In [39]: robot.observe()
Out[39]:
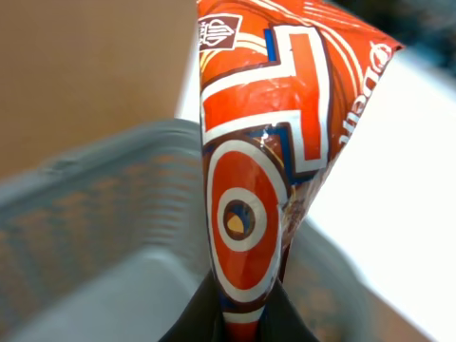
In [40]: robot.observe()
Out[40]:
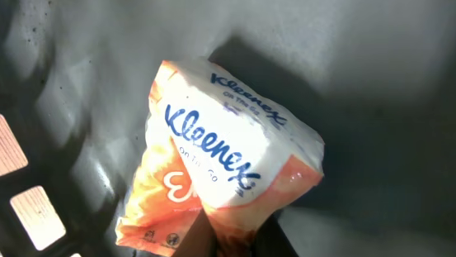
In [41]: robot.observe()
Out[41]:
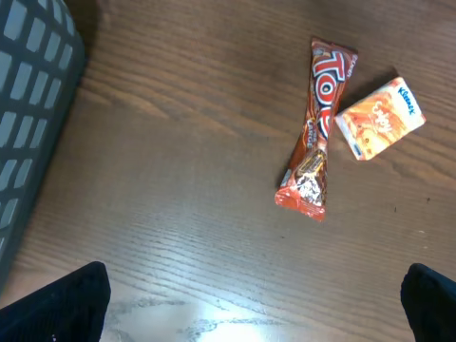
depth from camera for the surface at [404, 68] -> 0.31 m
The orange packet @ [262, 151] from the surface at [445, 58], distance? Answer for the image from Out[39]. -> 0.44 m
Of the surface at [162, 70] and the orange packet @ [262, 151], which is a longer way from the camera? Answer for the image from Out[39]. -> the surface at [162, 70]
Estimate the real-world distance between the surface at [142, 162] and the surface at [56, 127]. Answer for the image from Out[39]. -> 0.15 m
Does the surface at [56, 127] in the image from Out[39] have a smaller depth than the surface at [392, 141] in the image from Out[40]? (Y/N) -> N
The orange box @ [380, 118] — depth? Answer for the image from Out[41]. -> 0.29 m
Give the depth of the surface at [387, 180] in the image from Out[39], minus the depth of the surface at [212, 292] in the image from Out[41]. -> 0.18 m
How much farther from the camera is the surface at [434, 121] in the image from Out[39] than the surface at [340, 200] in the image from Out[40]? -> 0.32 m
